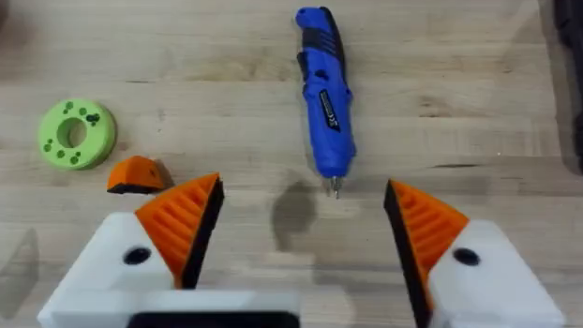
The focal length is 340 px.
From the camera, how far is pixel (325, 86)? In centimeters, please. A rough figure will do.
It's roughly 38 centimeters from the lens.

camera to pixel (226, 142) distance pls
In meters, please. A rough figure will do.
It's roughly 0.43 meters from the lens.

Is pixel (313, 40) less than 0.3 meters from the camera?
No

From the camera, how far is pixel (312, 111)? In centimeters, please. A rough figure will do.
About 39 centimeters.

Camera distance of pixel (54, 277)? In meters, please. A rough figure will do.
That's 0.42 meters.

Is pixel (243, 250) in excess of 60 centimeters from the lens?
No

